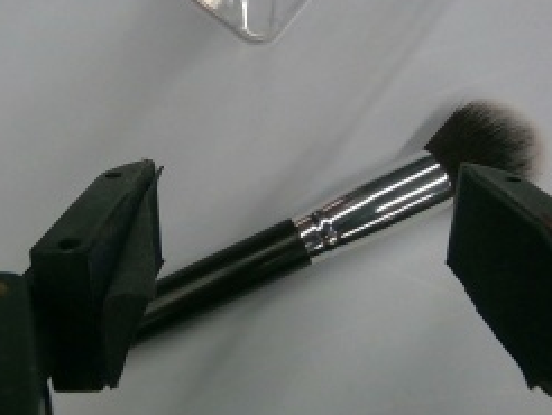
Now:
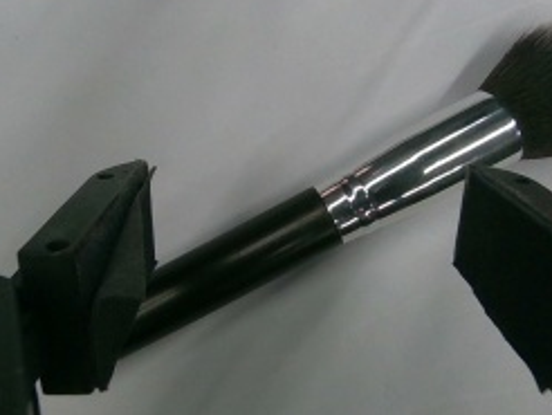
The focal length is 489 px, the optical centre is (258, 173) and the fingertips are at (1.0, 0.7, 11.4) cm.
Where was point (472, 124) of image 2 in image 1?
[414, 175]
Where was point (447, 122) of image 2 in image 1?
[395, 173]
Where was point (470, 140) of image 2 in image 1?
[412, 188]
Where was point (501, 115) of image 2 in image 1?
[437, 169]
